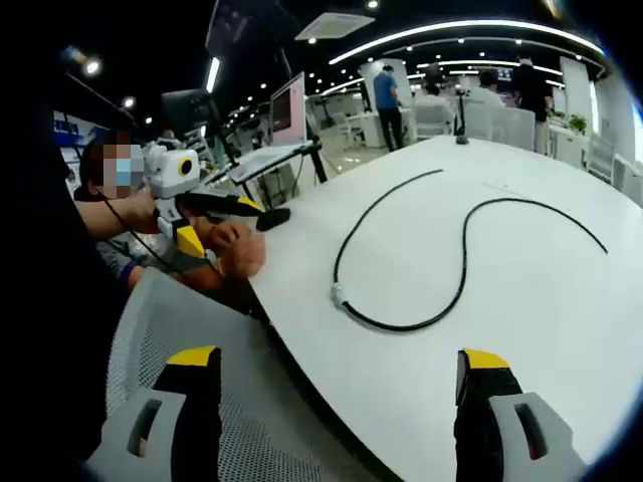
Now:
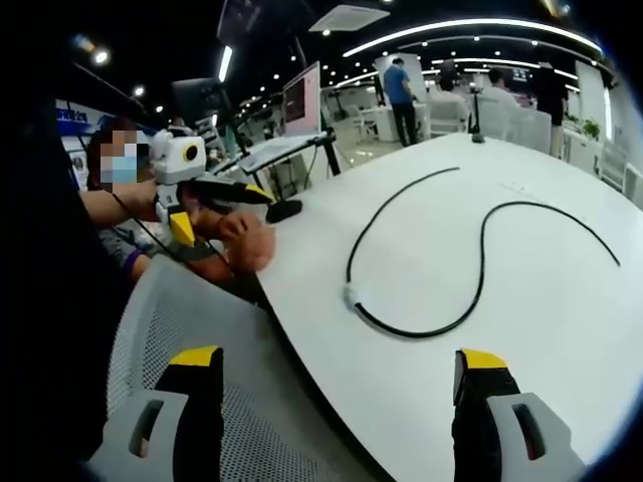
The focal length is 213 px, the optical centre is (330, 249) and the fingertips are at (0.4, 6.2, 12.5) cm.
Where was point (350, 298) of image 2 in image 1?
[337, 298]
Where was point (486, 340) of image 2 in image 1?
[470, 332]
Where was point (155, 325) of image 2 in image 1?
[149, 334]
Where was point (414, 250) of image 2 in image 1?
[398, 250]
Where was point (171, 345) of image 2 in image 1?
[165, 352]
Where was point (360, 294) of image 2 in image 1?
[347, 293]
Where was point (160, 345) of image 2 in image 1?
[154, 352]
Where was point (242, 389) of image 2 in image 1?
[237, 396]
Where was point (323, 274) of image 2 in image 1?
[311, 277]
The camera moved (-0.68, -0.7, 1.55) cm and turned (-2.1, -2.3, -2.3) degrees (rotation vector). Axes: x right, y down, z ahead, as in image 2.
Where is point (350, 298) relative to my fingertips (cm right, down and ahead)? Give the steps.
Match in image 1: (337, 298)
Lens distortion: small
Corrected for the turn = (337, 298) rotated by (2.1, 2.3, 2.3) degrees = (344, 290)
Parallax in y = 290 - 298 = -8 px, too small to triangulate
Estimated depth ≈ 27.6 cm
Right of the camera ≈ 2.7 cm
Down from the camera ≈ 6.5 cm
From the fingertips = (right, down, depth) - fingertips = (2.7, 6.5, 27.6) - (0.4, 6.2, 12.5) = (2.3, 0.3, 15.1) cm
Would closing now pinch that exact spot? no
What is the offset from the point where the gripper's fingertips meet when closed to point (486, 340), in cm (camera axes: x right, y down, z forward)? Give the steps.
Match in image 1: (470, 332)
Lens distortion: too large to triangulate
Estimated depth ≈ 17.3 cm
Right of the camera ≈ 17.4 cm
Down from the camera ≈ 10.2 cm
From the fingertips = (right, down, depth) - fingertips = (17.4, 10.2, 17.3) - (0.4, 6.2, 12.5) = (17.0, 4.0, 4.8) cm
Would closing now pinch that exact spot? no
